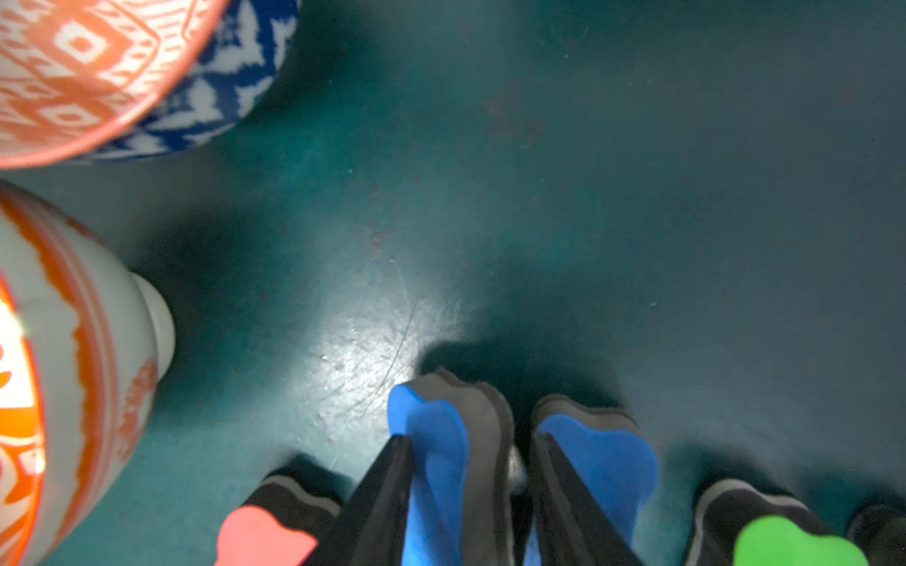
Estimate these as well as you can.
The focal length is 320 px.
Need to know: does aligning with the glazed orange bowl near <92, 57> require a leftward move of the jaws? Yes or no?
Yes
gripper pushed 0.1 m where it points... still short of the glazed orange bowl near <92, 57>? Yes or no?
No
